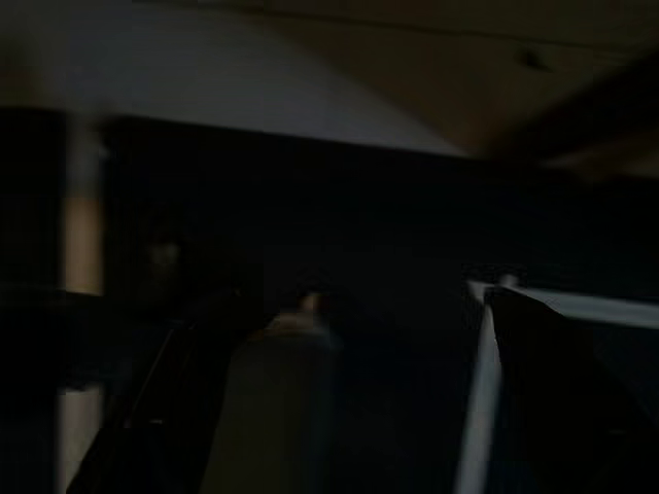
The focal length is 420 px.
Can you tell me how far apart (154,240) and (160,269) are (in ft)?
0.150

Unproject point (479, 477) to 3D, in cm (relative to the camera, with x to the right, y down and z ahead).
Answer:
(23.2, 36.4, 63.8)

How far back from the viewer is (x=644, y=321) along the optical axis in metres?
0.630

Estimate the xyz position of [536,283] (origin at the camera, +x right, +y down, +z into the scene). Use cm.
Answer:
(31.7, 6.3, 63.1)

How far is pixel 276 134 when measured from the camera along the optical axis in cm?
64.4

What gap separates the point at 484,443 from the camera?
0.639 m

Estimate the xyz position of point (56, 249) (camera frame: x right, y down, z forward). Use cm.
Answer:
(-43.1, 1.2, 64.9)

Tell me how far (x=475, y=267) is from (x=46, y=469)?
734 mm

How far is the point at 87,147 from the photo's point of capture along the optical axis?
2.125ft

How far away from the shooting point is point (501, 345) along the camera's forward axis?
9.7 centimetres

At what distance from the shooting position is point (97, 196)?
0.649 meters

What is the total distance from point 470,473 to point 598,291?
13.51 inches

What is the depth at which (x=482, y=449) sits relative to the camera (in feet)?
2.096

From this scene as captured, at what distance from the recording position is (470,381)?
25.10 inches

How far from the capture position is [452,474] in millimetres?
642

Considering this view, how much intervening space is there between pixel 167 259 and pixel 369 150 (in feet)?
1.167

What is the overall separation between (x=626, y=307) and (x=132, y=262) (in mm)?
765

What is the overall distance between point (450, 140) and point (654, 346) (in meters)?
0.442
